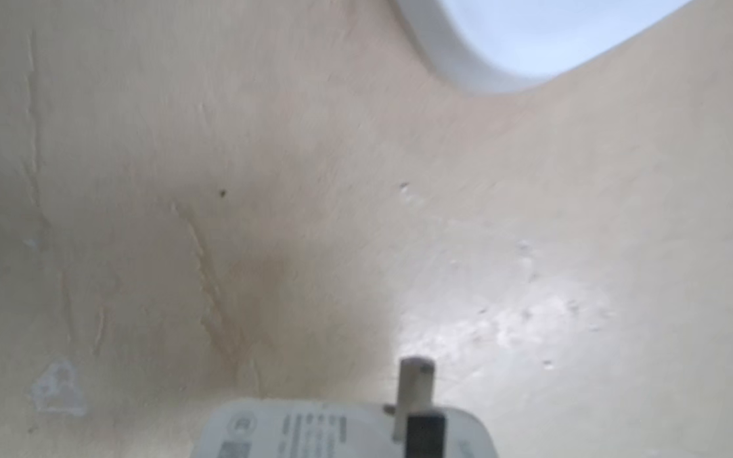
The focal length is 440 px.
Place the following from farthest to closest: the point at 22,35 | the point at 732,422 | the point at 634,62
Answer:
the point at 732,422 > the point at 634,62 > the point at 22,35

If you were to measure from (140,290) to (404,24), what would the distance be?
10.5 centimetres

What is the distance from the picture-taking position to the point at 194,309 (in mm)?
129

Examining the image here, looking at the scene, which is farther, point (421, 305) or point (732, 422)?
point (732, 422)

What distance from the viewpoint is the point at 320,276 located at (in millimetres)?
133

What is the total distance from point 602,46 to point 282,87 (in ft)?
0.270

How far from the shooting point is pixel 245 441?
74 mm

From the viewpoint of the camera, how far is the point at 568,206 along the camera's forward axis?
0.466 feet

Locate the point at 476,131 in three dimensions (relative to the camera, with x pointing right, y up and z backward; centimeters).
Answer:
(3.3, 2.8, -13.4)

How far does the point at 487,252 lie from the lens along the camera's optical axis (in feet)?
0.459

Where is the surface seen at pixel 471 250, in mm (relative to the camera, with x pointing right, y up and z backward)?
(32, -6, -139)

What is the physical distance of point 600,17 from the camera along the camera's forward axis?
105mm

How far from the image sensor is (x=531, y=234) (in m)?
0.141

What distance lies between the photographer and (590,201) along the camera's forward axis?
0.143 m

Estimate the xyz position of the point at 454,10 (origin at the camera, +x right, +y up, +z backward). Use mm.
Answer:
(20, 46, -100)

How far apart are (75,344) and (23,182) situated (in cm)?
4.5

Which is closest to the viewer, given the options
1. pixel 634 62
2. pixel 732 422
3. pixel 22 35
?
pixel 22 35

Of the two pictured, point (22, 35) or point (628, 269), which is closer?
point (22, 35)

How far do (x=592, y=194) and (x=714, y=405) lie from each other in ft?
0.276

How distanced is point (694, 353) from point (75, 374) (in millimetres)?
198

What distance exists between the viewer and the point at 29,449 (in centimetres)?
12.7

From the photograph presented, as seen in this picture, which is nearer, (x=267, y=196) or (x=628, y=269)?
(x=267, y=196)

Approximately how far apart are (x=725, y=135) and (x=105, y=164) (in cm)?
19.0
